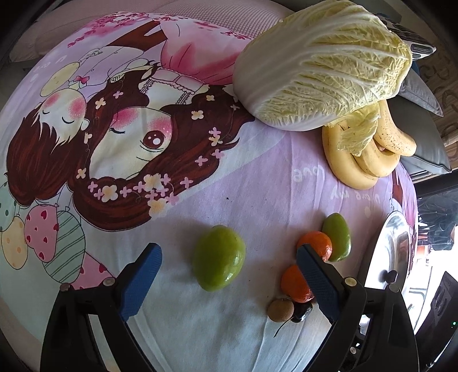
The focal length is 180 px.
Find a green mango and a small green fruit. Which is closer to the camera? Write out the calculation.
Green mango: pixel (337, 237), depth ≈ 16.1 cm
Small green fruit: pixel (219, 257), depth ≈ 11.9 cm
Comparison: 11.9 < 16.1
Answer: small green fruit
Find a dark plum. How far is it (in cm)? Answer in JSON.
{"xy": [302, 310], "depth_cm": 14.3}
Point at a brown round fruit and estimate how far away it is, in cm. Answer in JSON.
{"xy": [280, 310], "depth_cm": 13.8}
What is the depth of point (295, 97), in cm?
11.6
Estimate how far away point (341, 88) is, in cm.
8.6
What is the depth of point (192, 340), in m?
0.12
